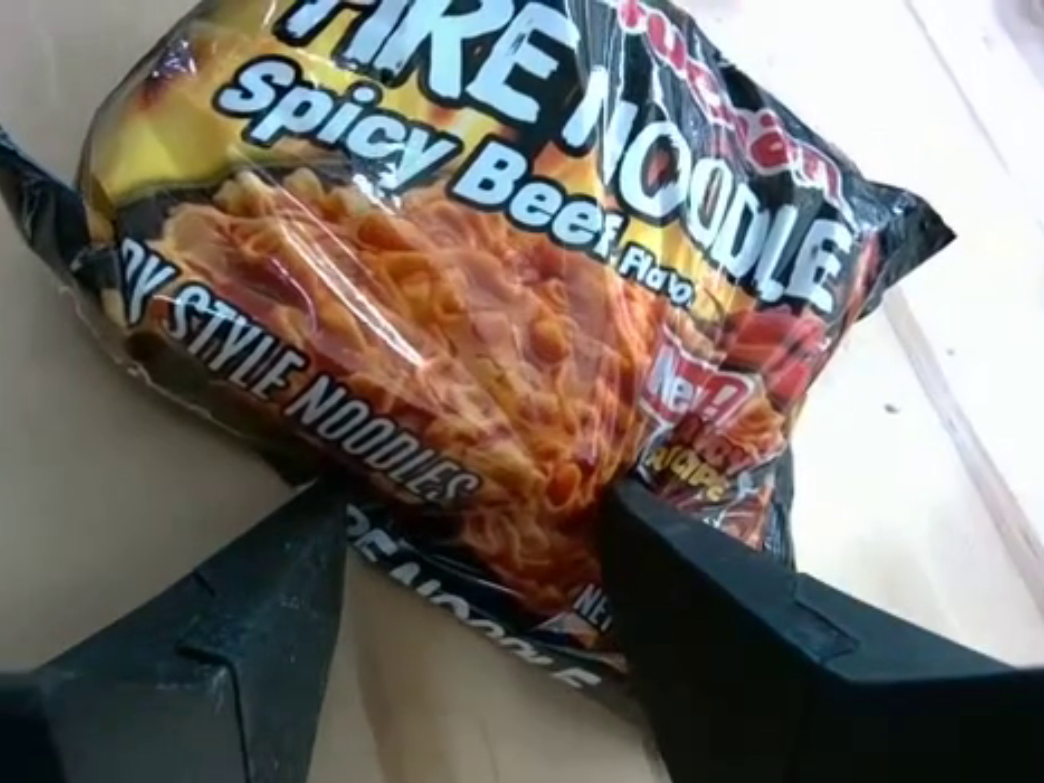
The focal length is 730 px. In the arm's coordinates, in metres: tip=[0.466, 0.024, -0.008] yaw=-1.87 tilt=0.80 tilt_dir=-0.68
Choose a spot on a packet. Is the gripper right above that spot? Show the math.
Packet: at (490, 338)
Spot straight below the gripper: (487, 527)
Offset right in the picture ≈ -0.011 m
Offset up in the picture ≈ 0.016 m
Picture right, in the arm's axes = (cos(yaw), sin(yaw)) = (cos(-1.87), sin(-1.87)) = (-0.295, -0.956)
Picture up, in the arm's axes = (-sin(yaw), cos(yaw)) = (0.956, -0.295)
Move = offset right × picture right + offset up × picture up = -0.011 × (-0.295, -0.956) + 0.016 × (0.956, -0.295) = (0.019, 0.006) m
Target = tip + move = (0.466, 0.024) + (0.019, 0.006) = (0.485, 0.030) m
Distance to move = √(0.019² + 0.006²) = 0.01992 m
Lined up (within 0.02 m)? 0.01992 < 0.02, so yes
